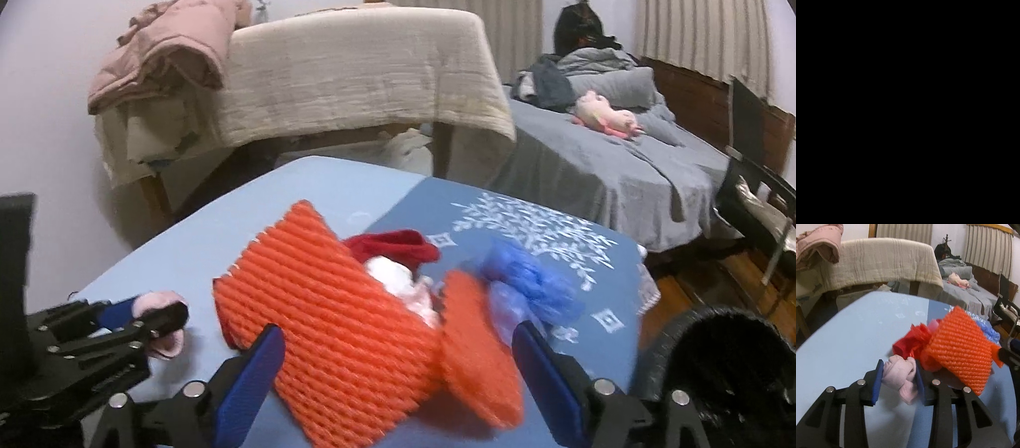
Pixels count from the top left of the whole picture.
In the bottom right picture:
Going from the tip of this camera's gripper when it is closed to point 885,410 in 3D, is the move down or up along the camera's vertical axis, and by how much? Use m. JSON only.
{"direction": "down", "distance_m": 0.068}

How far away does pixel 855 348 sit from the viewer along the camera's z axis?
0.643 feet

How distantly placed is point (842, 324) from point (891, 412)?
247 millimetres

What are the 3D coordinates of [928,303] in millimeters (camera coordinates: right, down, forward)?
(81, -128, 401)

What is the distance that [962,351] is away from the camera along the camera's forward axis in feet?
0.47

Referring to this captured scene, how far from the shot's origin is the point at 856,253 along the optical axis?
0.37m

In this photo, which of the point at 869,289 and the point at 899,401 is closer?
the point at 899,401

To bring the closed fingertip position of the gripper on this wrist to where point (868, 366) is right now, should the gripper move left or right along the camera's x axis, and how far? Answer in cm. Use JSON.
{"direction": "left", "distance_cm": 5.6}

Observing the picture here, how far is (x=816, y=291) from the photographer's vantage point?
370mm

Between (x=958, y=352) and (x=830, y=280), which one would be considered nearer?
(x=958, y=352)

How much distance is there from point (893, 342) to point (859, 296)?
1.75m

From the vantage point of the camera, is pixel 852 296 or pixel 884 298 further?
pixel 852 296

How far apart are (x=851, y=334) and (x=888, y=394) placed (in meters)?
0.16

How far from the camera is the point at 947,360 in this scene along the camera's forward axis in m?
0.14

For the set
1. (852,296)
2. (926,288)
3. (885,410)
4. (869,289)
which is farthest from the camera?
(869,289)

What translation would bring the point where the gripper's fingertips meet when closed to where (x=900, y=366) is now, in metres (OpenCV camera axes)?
(0.004, -0.006, -0.027)

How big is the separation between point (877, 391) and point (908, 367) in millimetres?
40

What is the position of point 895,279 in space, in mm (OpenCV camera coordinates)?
(-68, -326, 552)

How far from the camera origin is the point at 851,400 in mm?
51

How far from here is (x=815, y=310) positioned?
1.05 meters

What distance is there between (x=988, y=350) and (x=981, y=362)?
0.093 ft

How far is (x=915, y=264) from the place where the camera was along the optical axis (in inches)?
21.22

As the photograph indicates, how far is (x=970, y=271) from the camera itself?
125.0 centimetres

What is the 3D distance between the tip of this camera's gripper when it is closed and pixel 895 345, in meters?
0.06

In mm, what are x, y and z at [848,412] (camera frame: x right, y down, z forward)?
(-33, 44, 42)

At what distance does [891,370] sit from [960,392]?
0.07m

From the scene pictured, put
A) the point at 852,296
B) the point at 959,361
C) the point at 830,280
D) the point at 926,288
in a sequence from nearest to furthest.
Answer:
1. the point at 959,361
2. the point at 830,280
3. the point at 926,288
4. the point at 852,296
